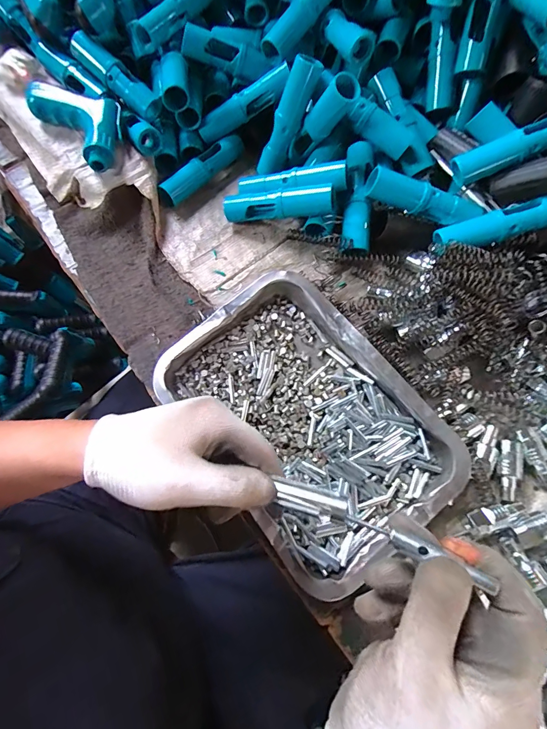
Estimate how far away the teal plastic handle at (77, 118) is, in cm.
42.1
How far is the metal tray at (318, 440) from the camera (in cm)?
34.3
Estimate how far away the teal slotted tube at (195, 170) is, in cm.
44.3
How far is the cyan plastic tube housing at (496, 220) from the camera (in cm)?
36.3
